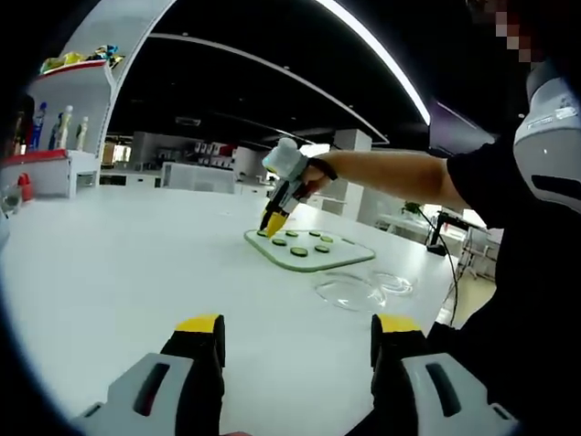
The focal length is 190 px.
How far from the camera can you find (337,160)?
0.382m

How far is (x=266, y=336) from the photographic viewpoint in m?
0.146

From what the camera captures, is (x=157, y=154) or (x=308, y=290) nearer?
(x=308, y=290)

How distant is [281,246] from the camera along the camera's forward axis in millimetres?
380

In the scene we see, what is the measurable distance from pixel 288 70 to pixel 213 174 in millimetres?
2391

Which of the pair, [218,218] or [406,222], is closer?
[218,218]

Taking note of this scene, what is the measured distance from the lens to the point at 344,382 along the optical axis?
102mm

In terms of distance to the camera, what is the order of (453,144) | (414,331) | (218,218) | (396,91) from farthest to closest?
(396,91) → (453,144) → (218,218) → (414,331)

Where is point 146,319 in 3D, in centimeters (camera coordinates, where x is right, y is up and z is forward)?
(-12.8, -8.8, 11.8)

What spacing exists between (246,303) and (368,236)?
598 mm

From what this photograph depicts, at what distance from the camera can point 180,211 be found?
1.671ft

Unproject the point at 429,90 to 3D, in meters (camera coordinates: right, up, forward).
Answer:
(1.998, 1.881, 1.804)

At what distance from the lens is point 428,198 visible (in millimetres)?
304

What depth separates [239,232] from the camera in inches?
17.00

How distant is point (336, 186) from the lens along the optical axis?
474.9 centimetres

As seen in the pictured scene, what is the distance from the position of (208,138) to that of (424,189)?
632.2cm

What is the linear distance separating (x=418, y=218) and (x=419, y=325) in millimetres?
2959

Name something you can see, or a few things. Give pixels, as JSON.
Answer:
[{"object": "clear petri dish", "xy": [349, 290]}, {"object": "green-edged cutting board", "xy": [309, 250]}]
